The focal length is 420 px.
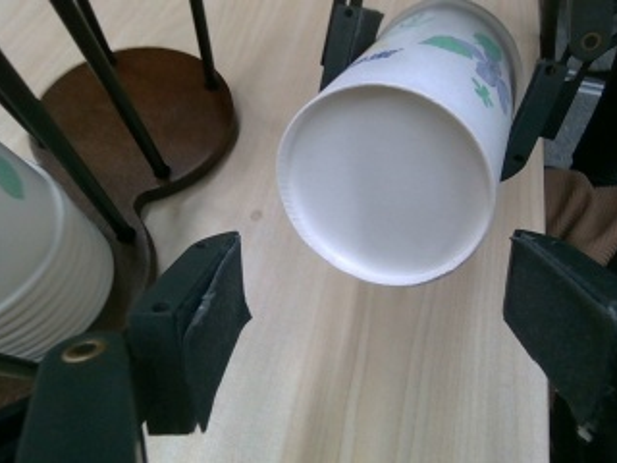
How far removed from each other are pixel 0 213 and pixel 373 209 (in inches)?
4.23

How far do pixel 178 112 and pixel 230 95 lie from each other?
0.03m

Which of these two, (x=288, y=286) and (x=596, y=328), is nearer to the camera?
(x=596, y=328)

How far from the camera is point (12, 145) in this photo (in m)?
0.24

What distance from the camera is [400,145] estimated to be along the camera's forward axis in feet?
0.31

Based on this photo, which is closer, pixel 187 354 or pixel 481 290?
pixel 187 354

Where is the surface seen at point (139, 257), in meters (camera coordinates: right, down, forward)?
(-0.076, 0.012, 0.195)

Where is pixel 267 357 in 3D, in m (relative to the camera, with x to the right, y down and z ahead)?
(-0.018, 0.055, 0.184)

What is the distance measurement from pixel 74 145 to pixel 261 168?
9.6 centimetres

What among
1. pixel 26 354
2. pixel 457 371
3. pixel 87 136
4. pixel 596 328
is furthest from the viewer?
pixel 87 136

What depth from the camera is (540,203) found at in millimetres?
222

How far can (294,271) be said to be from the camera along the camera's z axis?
0.20 m

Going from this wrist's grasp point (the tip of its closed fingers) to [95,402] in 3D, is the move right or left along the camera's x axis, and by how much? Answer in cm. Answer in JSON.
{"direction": "left", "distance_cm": 4.5}

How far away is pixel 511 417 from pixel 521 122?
4.87 inches

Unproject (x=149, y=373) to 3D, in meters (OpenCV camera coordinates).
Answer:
(-0.026, 0.023, 0.070)

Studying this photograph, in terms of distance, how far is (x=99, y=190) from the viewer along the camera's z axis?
167mm

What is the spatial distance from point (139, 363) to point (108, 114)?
20.3cm

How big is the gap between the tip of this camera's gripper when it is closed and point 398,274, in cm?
0.9

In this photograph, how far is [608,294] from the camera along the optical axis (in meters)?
0.07

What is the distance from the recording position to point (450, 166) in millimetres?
92

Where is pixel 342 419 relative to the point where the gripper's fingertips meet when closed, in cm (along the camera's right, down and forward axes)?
(-0.3, 7.0, 5.9)

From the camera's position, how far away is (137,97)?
0.24 meters

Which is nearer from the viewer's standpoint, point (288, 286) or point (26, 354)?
point (26, 354)

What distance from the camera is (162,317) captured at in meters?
0.07

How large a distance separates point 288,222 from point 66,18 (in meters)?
0.12

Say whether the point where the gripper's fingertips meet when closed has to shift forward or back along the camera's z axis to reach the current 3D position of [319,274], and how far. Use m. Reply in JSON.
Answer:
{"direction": "forward", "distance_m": 0.090}

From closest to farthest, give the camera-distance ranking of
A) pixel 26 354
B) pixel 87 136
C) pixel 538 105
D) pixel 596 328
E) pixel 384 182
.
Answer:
1. pixel 596 328
2. pixel 384 182
3. pixel 538 105
4. pixel 26 354
5. pixel 87 136
